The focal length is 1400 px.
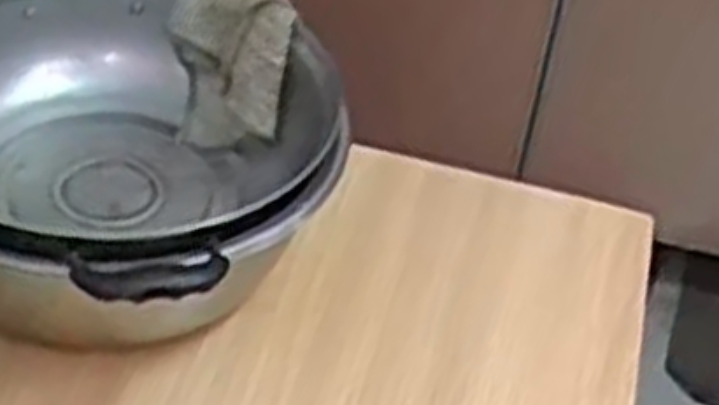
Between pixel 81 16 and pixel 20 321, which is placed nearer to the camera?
pixel 20 321

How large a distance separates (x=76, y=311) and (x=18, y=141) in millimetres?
143

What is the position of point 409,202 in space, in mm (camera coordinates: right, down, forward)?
(32, 0, 918)

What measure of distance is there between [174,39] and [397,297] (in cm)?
21.9

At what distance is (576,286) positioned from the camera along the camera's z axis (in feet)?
2.979

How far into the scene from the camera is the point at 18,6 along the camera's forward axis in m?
0.870

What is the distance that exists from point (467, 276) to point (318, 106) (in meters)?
0.152

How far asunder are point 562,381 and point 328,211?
18.0 centimetres

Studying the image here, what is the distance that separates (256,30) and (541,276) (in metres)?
0.241

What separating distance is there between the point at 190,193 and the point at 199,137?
0.055 meters

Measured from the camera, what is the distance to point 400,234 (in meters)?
0.906

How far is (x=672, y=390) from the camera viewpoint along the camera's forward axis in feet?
5.878

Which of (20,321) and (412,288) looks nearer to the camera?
(20,321)

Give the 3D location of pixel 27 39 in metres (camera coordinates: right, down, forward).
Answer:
(-0.211, -0.103, 0.874)

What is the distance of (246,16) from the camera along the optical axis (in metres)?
0.864

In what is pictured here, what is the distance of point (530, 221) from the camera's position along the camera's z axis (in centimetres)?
91.8

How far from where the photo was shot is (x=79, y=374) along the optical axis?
2.649 ft

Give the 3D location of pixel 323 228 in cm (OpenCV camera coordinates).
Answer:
(-2.3, 1.7, 88.6)

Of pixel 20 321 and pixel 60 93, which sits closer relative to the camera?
pixel 20 321

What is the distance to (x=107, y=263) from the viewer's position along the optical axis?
2.263 feet

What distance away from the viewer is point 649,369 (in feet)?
5.864
